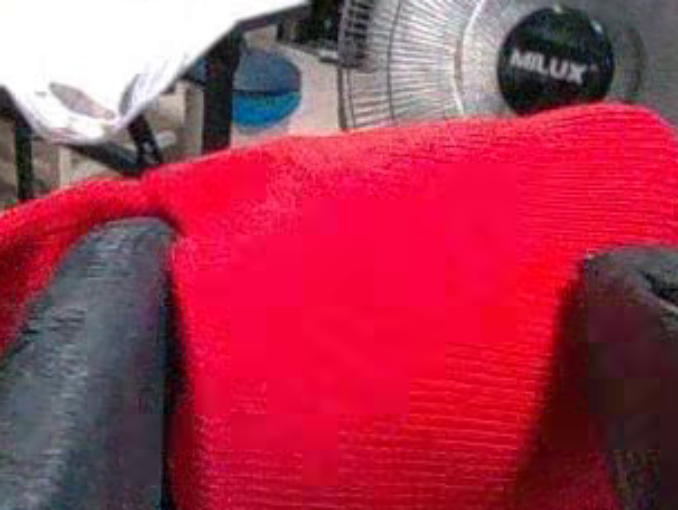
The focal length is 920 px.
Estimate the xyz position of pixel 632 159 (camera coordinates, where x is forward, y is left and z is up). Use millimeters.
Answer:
(106, -34, 11)

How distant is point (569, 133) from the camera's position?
104 millimetres

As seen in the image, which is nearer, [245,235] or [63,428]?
[63,428]

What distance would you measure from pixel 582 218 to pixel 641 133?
0.014 metres

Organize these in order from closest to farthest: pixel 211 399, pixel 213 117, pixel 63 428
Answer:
1. pixel 63 428
2. pixel 211 399
3. pixel 213 117

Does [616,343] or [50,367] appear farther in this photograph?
[616,343]

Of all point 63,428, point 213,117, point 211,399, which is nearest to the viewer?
point 63,428

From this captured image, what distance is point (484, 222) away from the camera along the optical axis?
98 mm

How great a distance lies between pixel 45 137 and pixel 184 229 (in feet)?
2.056

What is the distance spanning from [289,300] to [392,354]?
1.2cm

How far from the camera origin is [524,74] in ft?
2.541

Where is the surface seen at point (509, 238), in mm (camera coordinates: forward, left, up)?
(98, -18, 2)

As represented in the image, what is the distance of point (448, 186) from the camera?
3.85 inches

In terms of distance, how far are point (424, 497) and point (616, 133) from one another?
47 mm

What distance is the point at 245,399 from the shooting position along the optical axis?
0.085m

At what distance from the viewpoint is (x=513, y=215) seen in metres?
0.099

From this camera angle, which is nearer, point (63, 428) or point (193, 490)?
point (63, 428)

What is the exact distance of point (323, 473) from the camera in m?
0.087

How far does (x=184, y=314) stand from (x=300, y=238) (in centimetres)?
1.4

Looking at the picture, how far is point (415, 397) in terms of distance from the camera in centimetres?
9.1

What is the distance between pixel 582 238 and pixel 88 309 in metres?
0.055

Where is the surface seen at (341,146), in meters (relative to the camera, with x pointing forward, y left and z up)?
(0.099, 0.000, 0.012)

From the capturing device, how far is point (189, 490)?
0.086 m
